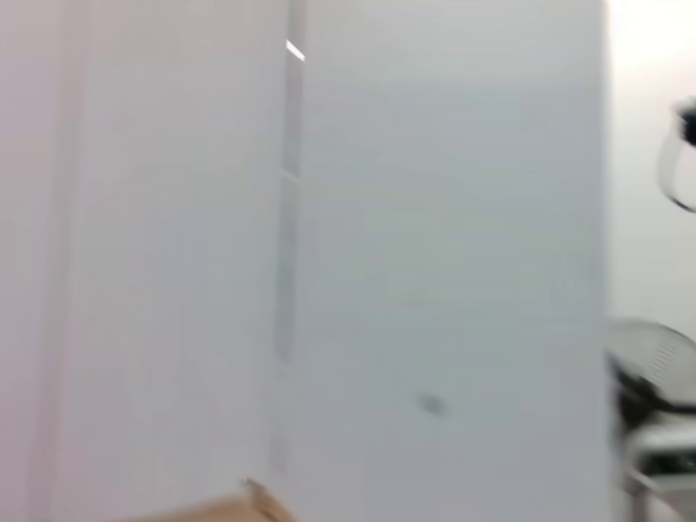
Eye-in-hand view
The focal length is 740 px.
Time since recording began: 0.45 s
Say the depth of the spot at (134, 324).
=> 646 millimeters
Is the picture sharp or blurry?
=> Blurry
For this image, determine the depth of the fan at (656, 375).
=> 1929 millimeters
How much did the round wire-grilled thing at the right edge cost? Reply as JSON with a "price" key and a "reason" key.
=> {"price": null, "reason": "The photo doesn't show what it cost."}
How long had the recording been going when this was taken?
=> The recording had been going for 0.45 s.
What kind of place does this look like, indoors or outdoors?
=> Indoors, by large pale panels
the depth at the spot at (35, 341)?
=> 549 millimeters
